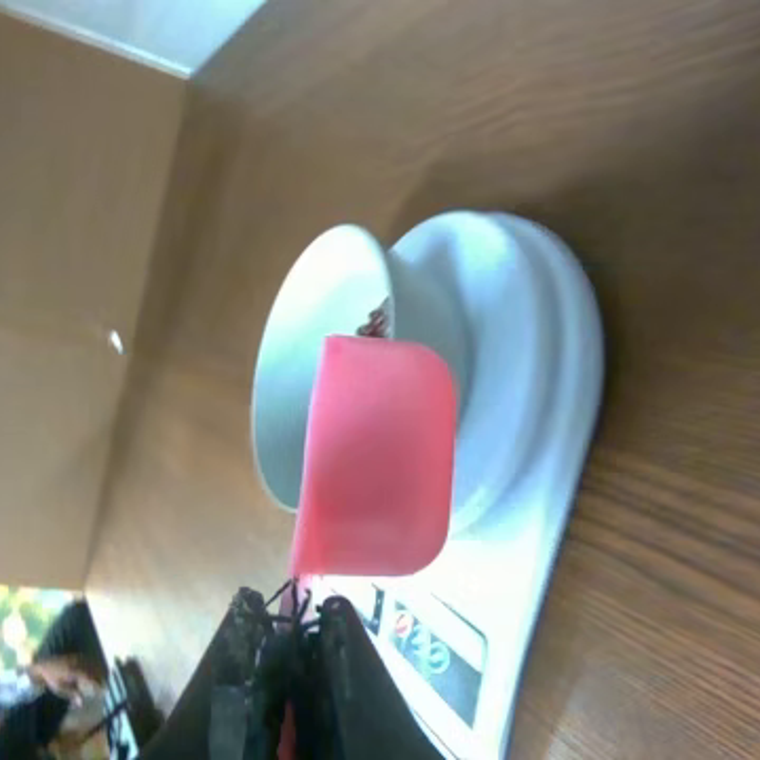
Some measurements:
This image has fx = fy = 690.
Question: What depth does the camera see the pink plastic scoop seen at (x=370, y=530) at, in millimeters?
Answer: 109mm

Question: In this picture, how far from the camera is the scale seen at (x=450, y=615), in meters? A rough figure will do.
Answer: 0.28m

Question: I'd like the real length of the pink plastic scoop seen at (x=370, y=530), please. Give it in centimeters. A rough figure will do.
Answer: 4cm

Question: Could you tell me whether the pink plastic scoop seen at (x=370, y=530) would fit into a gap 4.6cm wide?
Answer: Yes

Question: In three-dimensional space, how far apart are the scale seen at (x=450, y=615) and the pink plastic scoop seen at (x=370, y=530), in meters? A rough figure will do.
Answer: 0.19m

